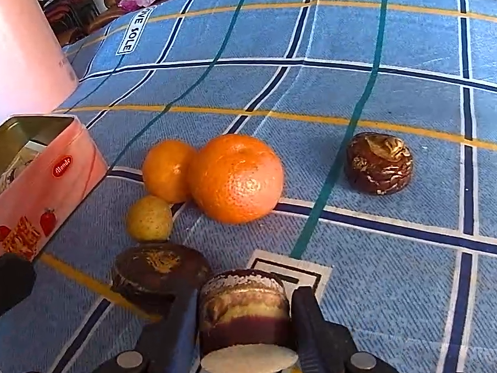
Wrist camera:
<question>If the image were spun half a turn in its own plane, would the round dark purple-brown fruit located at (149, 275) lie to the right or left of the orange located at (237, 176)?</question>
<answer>Right</answer>
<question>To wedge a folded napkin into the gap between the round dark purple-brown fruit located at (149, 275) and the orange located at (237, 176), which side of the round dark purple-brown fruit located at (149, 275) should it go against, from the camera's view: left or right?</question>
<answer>Right</answer>
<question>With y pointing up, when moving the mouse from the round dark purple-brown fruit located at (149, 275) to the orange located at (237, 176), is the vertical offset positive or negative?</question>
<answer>Positive</answer>
